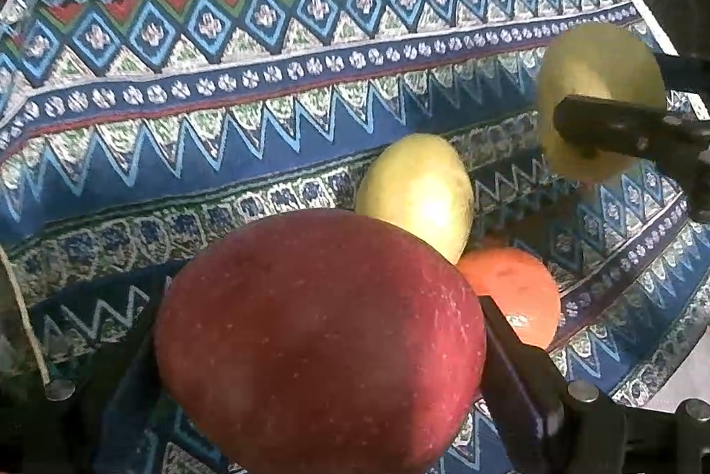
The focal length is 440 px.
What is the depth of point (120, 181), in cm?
20.2
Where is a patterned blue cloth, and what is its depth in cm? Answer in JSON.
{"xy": [119, 116], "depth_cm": 21.3}
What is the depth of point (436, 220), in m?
0.19
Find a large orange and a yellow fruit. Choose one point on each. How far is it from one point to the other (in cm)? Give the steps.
Large orange: pixel (524, 289), depth: about 19.2 cm
Yellow fruit: pixel (420, 188), depth: about 19.6 cm
Offset in the image plane: about 7.2 cm
Depth offset = 19.6 - 19.2 = 0.4 cm
Total distance = sqrt(offset in the image plane^2 + depth offset^2) = sqrt(7.2^2 + 0.4^2) = 7.2 cm
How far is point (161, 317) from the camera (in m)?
0.09
